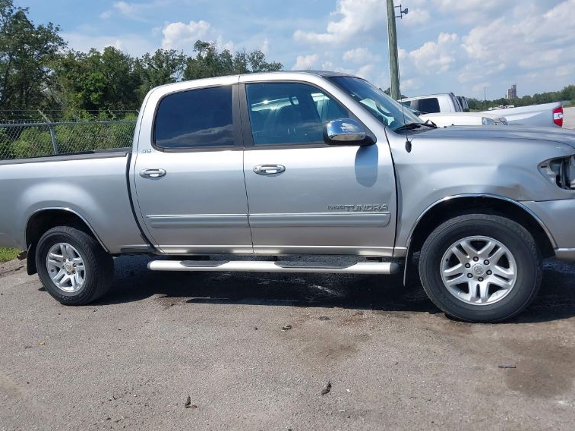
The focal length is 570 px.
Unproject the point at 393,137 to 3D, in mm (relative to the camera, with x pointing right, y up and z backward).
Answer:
(823, 602, -4419)

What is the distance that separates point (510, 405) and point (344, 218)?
1.89 metres

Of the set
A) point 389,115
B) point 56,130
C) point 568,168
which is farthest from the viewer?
point 56,130

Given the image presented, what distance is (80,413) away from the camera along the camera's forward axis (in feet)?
11.9

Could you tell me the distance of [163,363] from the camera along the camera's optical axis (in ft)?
13.8

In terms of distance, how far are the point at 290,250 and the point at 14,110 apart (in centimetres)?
2926

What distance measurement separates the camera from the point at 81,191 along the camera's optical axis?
5.42 meters

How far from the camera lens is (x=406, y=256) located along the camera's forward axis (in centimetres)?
457

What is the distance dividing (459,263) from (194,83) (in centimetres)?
284

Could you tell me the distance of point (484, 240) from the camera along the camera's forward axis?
4.24m

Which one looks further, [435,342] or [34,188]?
[34,188]

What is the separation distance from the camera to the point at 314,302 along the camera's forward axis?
5.24 meters

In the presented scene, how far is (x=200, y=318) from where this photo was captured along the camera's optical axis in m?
5.08

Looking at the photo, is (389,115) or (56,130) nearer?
(389,115)

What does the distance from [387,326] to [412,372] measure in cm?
80

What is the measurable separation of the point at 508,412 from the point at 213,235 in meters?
2.85

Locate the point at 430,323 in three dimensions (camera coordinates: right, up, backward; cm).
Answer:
(111, -84, -446)

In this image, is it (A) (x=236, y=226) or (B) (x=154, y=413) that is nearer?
(B) (x=154, y=413)

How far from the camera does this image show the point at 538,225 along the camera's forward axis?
168 inches

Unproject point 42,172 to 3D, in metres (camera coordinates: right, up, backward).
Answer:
(-2.36, 0.41, -5.56)

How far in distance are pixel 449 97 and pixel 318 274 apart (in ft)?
34.9

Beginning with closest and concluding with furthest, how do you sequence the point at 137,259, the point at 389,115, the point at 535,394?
the point at 535,394
the point at 389,115
the point at 137,259

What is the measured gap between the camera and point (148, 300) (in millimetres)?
5781
